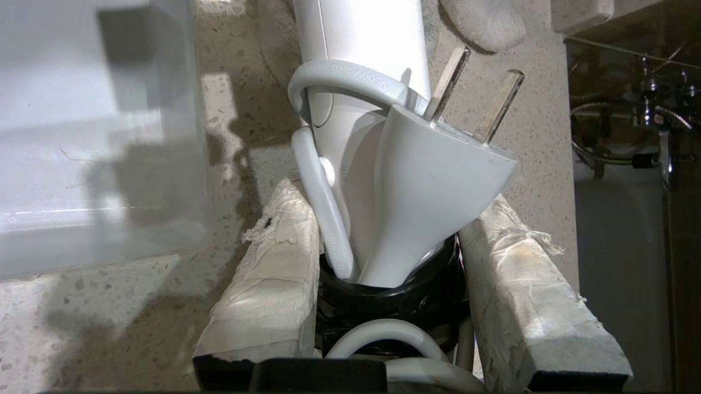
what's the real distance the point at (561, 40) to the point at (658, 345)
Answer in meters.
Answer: 0.991 m
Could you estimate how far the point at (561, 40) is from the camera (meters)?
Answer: 0.321 m
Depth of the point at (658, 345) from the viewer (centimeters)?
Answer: 94.1 cm
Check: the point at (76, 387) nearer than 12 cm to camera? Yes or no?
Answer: No
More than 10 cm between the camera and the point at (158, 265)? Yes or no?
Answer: Yes
